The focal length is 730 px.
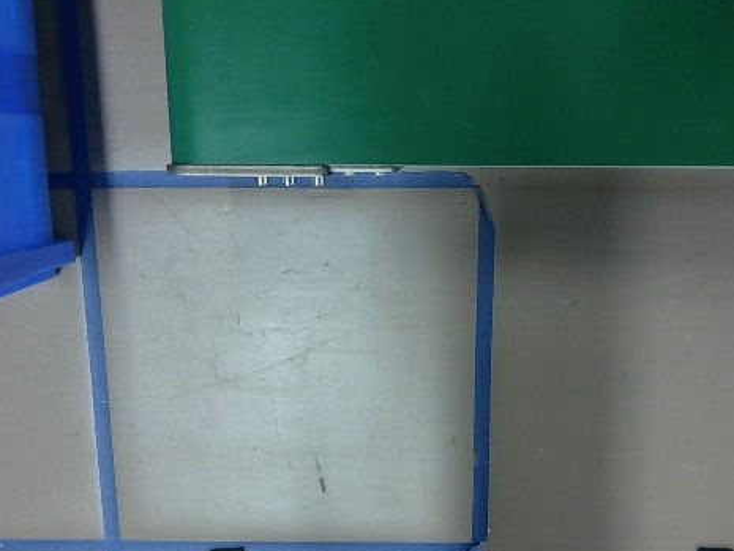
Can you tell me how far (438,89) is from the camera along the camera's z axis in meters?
0.359

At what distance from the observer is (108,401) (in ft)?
1.556

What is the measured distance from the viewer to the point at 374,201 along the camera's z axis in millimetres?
440

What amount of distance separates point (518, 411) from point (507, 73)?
0.693ft

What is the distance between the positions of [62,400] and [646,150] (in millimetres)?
379

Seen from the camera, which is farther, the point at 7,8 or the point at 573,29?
the point at 7,8

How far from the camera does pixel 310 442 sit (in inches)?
18.45

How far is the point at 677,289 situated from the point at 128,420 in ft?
1.159

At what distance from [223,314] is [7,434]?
0.163 m

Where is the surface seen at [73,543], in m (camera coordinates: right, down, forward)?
(-0.193, 0.178, 0.493)

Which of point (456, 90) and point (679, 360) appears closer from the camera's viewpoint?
point (456, 90)

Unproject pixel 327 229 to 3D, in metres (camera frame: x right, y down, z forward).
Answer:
(-0.023, -0.027, 0.445)

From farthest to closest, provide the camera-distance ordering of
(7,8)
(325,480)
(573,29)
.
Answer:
1. (325,480)
2. (7,8)
3. (573,29)

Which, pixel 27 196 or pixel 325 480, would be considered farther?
pixel 325 480

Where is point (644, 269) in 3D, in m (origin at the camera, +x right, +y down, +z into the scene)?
(0.169, -0.004, 0.434)

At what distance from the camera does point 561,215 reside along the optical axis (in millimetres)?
433

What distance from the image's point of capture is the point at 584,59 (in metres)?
0.351

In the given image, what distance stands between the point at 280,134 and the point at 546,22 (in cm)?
14.0

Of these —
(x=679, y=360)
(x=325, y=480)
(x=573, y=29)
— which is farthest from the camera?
(x=325, y=480)

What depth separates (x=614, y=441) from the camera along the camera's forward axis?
17.84 inches

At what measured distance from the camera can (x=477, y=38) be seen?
0.353 m

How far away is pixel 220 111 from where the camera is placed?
36.9 centimetres

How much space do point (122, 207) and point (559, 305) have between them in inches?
10.66
